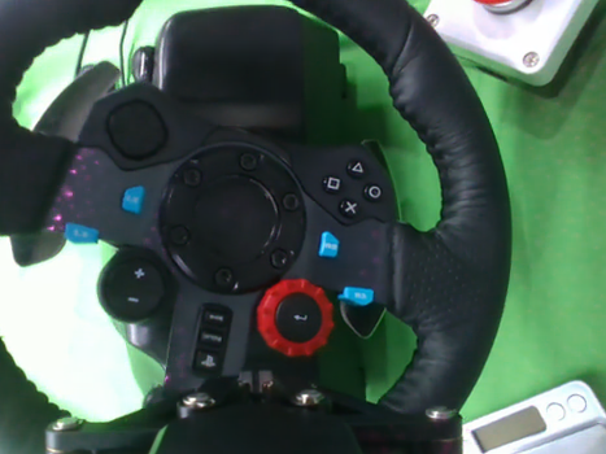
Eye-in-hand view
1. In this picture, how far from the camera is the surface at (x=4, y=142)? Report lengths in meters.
The surface at (x=4, y=142) sits about 0.214 m away.
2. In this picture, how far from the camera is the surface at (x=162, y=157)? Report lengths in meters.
The surface at (x=162, y=157) sits about 0.243 m away.
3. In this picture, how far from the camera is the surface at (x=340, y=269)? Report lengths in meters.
The surface at (x=340, y=269) sits about 0.255 m away.
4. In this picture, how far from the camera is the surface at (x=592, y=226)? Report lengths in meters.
The surface at (x=592, y=226) sits about 0.345 m away.
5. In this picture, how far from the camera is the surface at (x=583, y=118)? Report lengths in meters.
The surface at (x=583, y=118) sits about 0.349 m away.
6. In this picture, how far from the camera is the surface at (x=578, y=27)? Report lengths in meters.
The surface at (x=578, y=27) sits about 0.308 m away.
